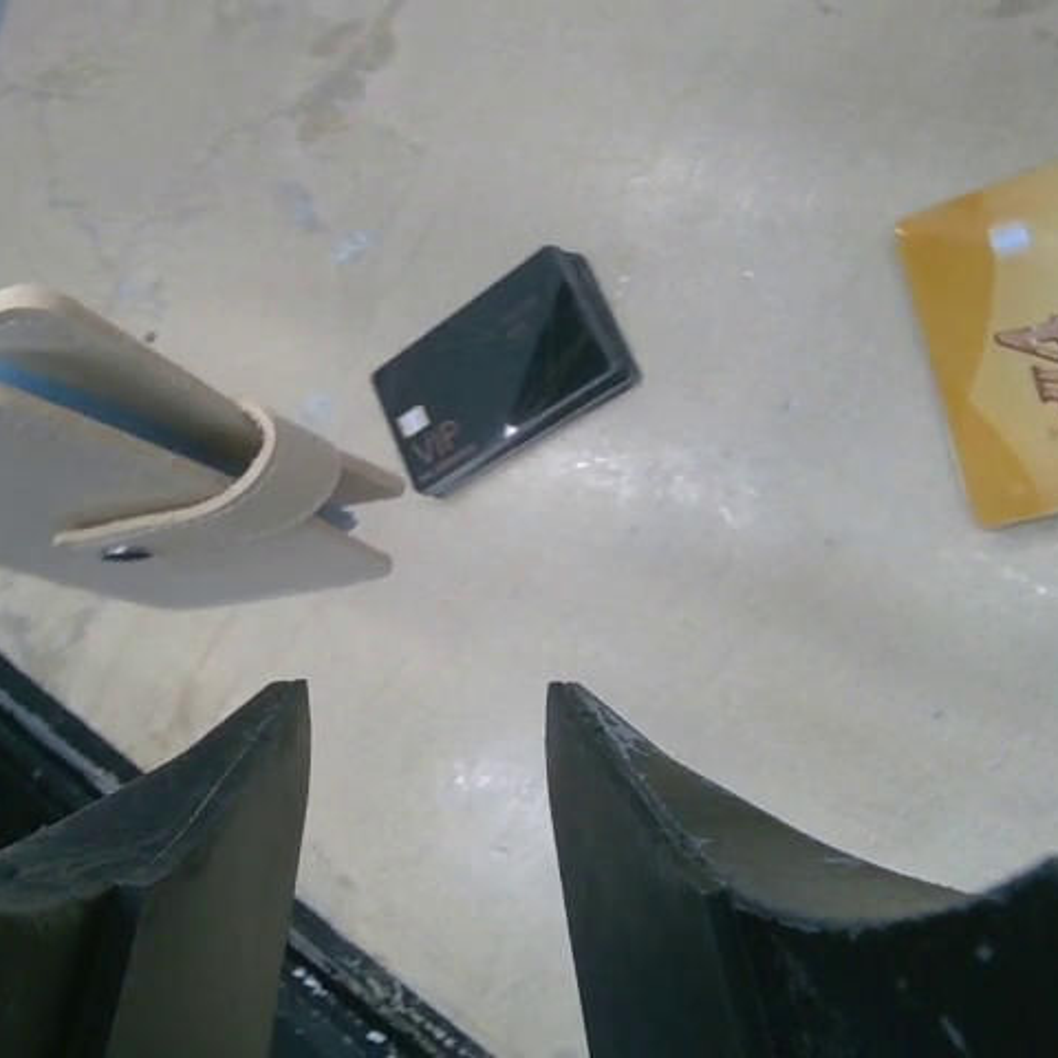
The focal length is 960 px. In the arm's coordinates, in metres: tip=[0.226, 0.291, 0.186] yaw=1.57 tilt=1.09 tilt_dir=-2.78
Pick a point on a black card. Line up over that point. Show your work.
Black card: pixel (508, 366)
Where the gripper would land: (745, 706)
Offset right in the image ≈ -0.072 m
Offset up in the image ≈ 0.118 m
Image right, in the arm's axes = (cos(yaw), sin(yaw)) = (cos(1.57), sin(1.57)) = (0.001, 1.000)
Image up, in the arm's axes = (-sin(yaw), cos(yaw)) = (-1.000, 0.001)
Move = offset right × image right + offset up × image up = -0.072 × (0.001, 1.000) + 0.118 × (-1.000, 0.001) = (-0.118, -0.072) m
Goal = tip + move = (0.226, 0.291) + (-0.118, -0.072) = (0.108, 0.219) m
Distance to move = √((-0.118)² + (-0.072)²) = 0.138 m
Lined up before the move (within 0.02 m)? 0.138 ≥ 0.02, so no
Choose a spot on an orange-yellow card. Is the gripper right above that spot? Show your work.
Orange-yellow card: pixel (1056, 336)
Where the gripper would land: (745, 706)
Offset right in the image ≈ 0.090 m
Offset up in the image ≈ 0.096 m
Image right, in the arm's axes = (cos(yaw), sin(yaw)) = (cos(1.57), sin(1.57)) = (0.001, 1.000)
Image up, in the arm's axes = (-sin(yaw), cos(yaw)) = (-1.000, 0.001)
Move = offset right × image right + offset up × image up = 0.090 × (0.001, 1.000) + 0.096 × (-1.000, 0.001) = (-0.096, 0.090) m
Goal = tip + move = (0.226, 0.291) + (-0.096, 0.090) = (0.130, 0.381) m
Distance to move = √((-0.096)² + 0.090²) = 0.132 m
Lined up (within 0.02 m)? 0.132 ≥ 0.02, so no
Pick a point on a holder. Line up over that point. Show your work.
Holder: pixel (36, 441)
Where the gripper would land: (745, 706)
Offset right in the image ≈ -0.027 m
Offset up in the image ≈ 0.036 m
Image right, in the arm's axes = (cos(yaw), sin(yaw)) = (cos(1.57), sin(1.57)) = (0.001, 1.000)
Image up, in the arm's axes = (-sin(yaw), cos(yaw)) = (-1.000, 0.001)
Move = offset right × image right + offset up × image up = -0.027 × (0.001, 1.000) + 0.036 × (-1.000, 0.001) = (-0.036, -0.027) m
Goal = tip + move = (0.226, 0.291) + (-0.036, -0.027) = (0.190, 0.264) m
Distance to move = √((-0.036)² + (-0.027)²) = 0.045 m
Lined up before the move (within 0.02 m)? 0.045 ≥ 0.02, so no
